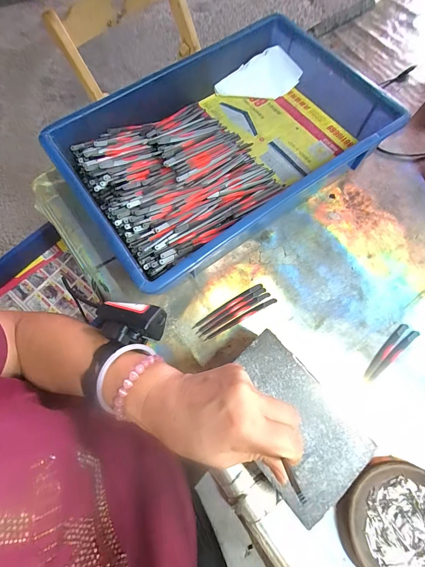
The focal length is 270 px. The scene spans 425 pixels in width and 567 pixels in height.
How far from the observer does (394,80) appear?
493 millimetres

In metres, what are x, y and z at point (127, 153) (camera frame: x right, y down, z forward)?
(-0.122, -0.188, 0.391)

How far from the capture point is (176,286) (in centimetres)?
37.4

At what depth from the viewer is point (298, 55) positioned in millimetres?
451

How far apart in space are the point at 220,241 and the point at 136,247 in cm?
10.8

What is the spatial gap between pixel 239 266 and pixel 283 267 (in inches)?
2.35

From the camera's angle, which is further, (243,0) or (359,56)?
(243,0)

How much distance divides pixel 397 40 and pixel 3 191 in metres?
1.36

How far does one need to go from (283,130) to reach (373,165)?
154 millimetres

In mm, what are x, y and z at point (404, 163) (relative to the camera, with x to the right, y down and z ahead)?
(305, -191, 432)

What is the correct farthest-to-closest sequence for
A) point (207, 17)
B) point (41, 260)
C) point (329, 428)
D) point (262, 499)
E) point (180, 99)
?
point (207, 17) → point (41, 260) → point (180, 99) → point (262, 499) → point (329, 428)

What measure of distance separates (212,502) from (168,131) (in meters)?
0.51

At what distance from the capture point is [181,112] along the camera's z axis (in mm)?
445

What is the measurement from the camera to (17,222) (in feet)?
3.46

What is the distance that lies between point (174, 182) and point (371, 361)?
34.6 cm

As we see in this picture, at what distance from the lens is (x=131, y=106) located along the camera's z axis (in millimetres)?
420

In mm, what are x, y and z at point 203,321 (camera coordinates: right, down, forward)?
(-12, 50, 357)

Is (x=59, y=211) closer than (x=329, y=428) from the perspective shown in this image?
No

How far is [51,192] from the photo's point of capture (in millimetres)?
429

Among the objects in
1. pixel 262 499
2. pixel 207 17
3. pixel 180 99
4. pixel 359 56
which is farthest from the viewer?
pixel 207 17

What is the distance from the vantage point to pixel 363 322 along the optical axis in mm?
351

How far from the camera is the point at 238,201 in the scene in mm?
380

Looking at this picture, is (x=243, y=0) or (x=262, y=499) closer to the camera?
(x=262, y=499)
